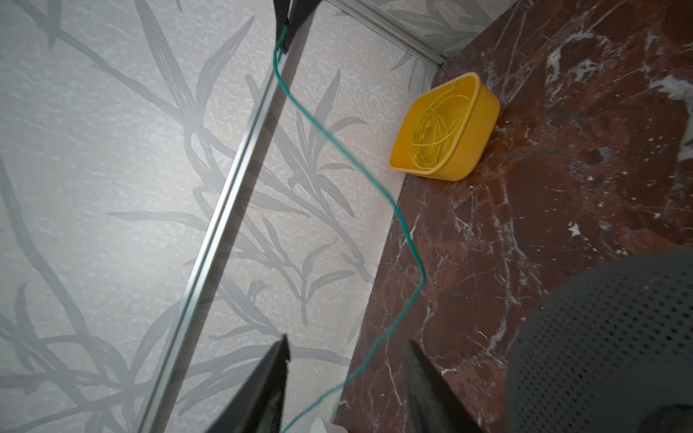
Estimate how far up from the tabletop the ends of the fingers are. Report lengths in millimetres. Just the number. 239
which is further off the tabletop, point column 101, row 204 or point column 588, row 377 point column 101, row 204
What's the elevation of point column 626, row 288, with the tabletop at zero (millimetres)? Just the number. 68
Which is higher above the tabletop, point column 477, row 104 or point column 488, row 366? point column 477, row 104
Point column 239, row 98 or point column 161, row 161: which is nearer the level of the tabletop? point column 239, row 98
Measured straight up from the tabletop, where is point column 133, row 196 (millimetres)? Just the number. 556
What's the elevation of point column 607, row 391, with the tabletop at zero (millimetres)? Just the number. 67
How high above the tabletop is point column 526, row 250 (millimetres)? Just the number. 0
